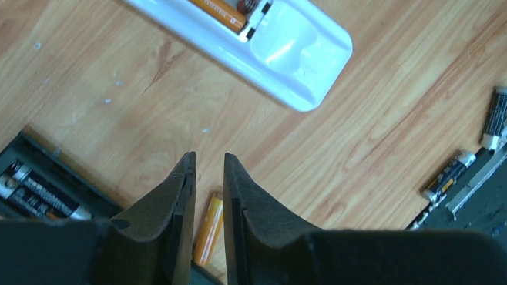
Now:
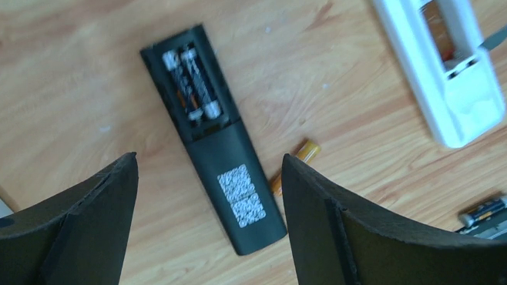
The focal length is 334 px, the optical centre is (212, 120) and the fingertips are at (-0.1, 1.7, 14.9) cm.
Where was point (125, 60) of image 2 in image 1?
out of view
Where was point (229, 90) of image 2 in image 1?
[95, 184]
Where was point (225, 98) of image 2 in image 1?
[89, 199]
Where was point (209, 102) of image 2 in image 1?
[70, 212]
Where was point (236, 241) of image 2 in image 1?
out of view
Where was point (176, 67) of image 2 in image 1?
[12, 192]
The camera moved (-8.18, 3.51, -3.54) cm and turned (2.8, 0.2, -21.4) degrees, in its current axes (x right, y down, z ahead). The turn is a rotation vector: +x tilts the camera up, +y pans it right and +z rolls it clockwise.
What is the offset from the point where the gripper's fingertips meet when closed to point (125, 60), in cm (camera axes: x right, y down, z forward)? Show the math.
Same point in image 1: out of view, so can't triangulate
Depth by eye ≈ 19.7 cm
Right of the camera = (x − centre x) × depth ÷ focal length = (125 − 212) × 19.7 ÷ 334 = -5.1 cm
Down from the camera = (y − centre y) × depth ÷ focal length = (60 − 120) × 19.7 ÷ 334 = -3.5 cm
Offset = (right, down, depth) − fingertips = (-5.1, -3.5, 19.7) − (-0.1, 1.7, 14.9) = (-5.0, -5.2, 4.8) cm
Is that point where the fingertips would close? no
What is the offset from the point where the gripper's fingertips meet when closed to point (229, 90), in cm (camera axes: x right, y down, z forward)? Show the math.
Same point in image 1: (95, 184)
Lens distortion: small
Without the rotation = (95, 184) rotated by (-2.8, -0.2, 21.4) degrees = (74, 153)
Disparity in x = 74 − 229 = -155 px
Pixels from centre = 74 − 212 = -138 px
Depth = (focal length × move right − pixels from centre × move ahead) ÷ disparity = (334 × (-8.18) − (-138) × (-3.54)) ÷ (-155) = (-2732.12 − 488.52) ÷ (-155) = -3220.64 ÷ (-155) = 20.8 cm
Right of the camera = (x − centre x) × depth ÷ focal length = (229 − 212) × 20.8 ÷ 334 = 1.1 cm
Down from the camera = (y − centre y) × depth ÷ focal length = (90 − 120) × 20.8 ÷ 334 = -1.9 cm
Offset = (right, down, depth) − fingertips = (1.1, -1.9, 20.8) − (-0.1, 1.7, 14.9) = (1.2, -3.6, 5.9) cm
Is that point where the fingertips would close? no
